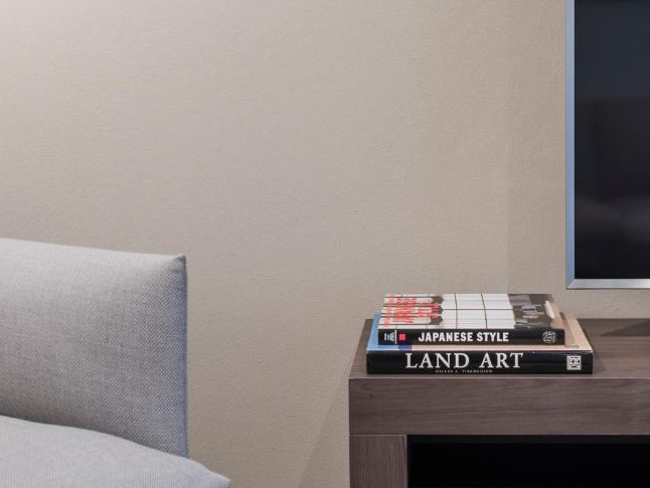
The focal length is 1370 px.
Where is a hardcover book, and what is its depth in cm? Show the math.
Pixel: (482, 356)
Endpoints: (367, 358), (592, 354)
Size in the image = √((592 − 367)² + (358 − 354)²) = 225 px
Physical size ≈ 28.3 cm
Distance = focal length × physical size ÷ size in the image = 1370 × 28.3 ÷ 225 = 172.3 cm
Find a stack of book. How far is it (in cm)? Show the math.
Pixel: (476, 334)
Endpoints: (371, 332), (588, 338)
Size in the image = √((588 − 371)² + (338 − 332)²) = 217 px
Physical size ≈ 27.7 cm
Distance = focal length × physical size ÷ size in the image = 1370 × 27.7 ÷ 217 = 174.9 cm
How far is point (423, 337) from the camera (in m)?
1.746
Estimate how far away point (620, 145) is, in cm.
184.8
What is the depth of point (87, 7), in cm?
207.5
